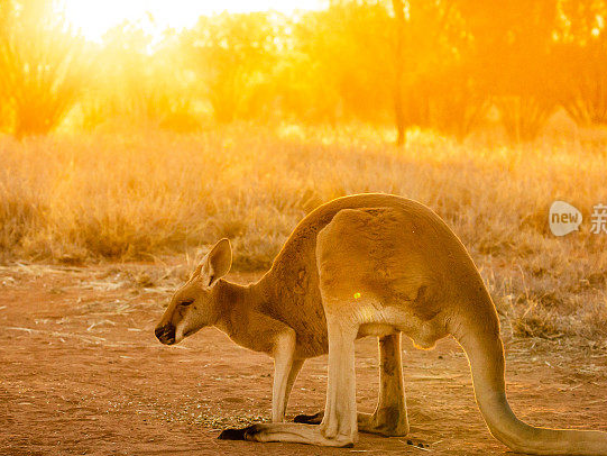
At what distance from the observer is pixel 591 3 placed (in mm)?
26778

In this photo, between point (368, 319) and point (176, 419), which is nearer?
point (368, 319)

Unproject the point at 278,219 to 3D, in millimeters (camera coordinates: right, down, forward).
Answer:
(-246, -85, 9569)

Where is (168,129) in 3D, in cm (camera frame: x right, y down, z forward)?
(-288, -211, 2058)

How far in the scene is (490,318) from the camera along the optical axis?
375 centimetres

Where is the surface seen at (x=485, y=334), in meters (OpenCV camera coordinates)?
(0.72, 0.42, 3.73)

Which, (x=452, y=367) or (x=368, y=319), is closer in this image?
(x=368, y=319)

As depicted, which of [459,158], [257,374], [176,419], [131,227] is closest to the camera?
[176,419]

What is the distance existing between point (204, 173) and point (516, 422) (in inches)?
328

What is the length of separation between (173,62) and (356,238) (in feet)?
80.9

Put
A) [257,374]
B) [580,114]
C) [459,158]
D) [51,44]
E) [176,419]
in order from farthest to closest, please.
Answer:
[580,114] → [51,44] → [459,158] → [257,374] → [176,419]

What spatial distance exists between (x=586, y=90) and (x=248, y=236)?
2148cm

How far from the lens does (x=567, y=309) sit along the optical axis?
7.12 metres

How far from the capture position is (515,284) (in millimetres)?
7678

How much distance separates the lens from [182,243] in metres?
9.70

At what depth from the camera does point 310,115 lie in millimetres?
36581

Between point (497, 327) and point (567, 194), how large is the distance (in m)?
7.84

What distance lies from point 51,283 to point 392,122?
26255 millimetres

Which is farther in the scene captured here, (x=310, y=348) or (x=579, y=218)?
(x=579, y=218)

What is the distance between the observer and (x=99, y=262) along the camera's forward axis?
30.3 ft

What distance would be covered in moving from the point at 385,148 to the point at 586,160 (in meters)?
3.31

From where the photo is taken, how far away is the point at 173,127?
2202 cm

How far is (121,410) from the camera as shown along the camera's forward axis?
4.71m
